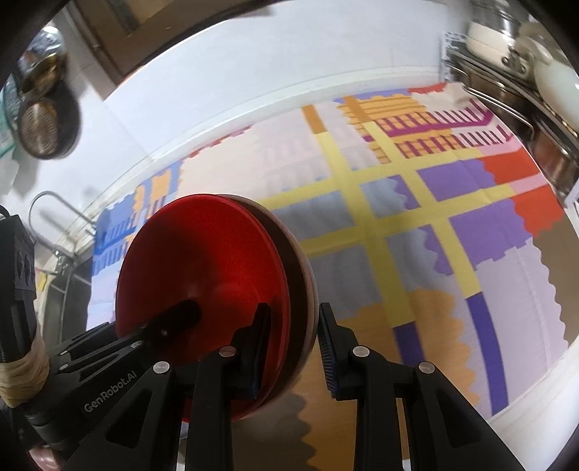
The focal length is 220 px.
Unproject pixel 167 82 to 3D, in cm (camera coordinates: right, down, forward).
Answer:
(-23.3, -31.1, 27.8)

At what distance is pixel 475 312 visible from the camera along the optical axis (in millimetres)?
161

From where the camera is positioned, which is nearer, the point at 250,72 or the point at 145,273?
the point at 145,273

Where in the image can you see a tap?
[63,254]

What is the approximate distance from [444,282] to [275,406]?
0.680ft

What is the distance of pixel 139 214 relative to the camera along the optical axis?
0.397 metres

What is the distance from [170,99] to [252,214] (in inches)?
16.08

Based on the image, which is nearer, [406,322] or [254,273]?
[254,273]

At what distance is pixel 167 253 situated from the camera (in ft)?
0.459

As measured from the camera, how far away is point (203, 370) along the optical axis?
6.5 cm

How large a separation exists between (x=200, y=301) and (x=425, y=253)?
21.8 cm

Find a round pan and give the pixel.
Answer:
(43,123)

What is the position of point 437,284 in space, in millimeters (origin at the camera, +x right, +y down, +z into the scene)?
(145, 35, 188)

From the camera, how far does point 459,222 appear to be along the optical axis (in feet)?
0.680

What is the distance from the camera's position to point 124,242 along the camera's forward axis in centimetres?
37.1

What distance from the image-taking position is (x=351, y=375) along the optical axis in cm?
6.8

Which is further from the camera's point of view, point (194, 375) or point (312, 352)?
point (312, 352)

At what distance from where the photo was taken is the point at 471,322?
159 mm
